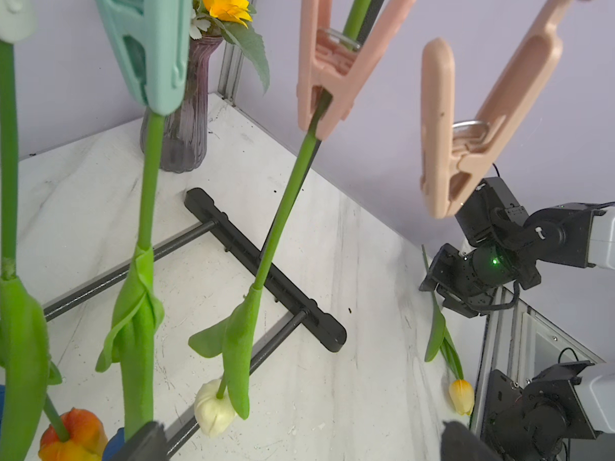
Which is closer to where the photo was taken from, point x=383, y=394 or point x=489, y=154? -> point x=489, y=154
Which one is less deep in the scene, point x=46, y=363 or point x=50, y=169? -> point x=46, y=363
What's the camera depth reading for point x=504, y=193? [centimetres] -> 44.5
